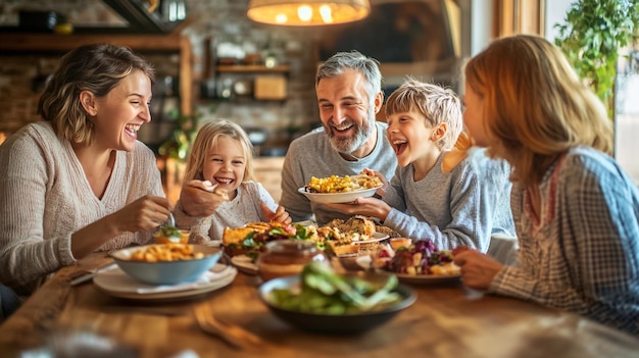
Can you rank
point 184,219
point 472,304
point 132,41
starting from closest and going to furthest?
point 472,304 < point 184,219 < point 132,41

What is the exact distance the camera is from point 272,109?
26.5ft

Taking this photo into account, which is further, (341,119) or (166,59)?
(166,59)

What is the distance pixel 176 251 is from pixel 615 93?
2754mm

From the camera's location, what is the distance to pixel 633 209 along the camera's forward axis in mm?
1471

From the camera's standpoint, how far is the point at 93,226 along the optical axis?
1.97 meters

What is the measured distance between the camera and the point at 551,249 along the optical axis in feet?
4.80

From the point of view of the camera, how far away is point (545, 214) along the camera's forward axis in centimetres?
150

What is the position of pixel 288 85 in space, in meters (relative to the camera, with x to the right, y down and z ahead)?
(-0.39, -1.19, 8.08)

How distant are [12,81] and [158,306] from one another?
7398 mm

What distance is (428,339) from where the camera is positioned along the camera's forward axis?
3.86ft

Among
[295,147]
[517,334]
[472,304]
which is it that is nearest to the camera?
[517,334]

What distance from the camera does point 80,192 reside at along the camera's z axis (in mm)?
2312

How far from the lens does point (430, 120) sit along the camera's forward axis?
2553 millimetres

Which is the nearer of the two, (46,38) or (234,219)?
(234,219)

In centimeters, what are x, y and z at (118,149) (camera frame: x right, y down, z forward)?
(-78, -12, 247)

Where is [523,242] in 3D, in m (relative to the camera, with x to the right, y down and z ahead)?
(0.52, 0.16, 1.63)

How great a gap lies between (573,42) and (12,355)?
3190 millimetres

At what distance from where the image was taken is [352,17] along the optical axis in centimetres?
295

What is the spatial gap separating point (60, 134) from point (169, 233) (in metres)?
0.78

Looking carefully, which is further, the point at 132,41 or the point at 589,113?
the point at 132,41

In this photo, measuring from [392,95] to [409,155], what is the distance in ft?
0.94

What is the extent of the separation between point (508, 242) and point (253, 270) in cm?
86
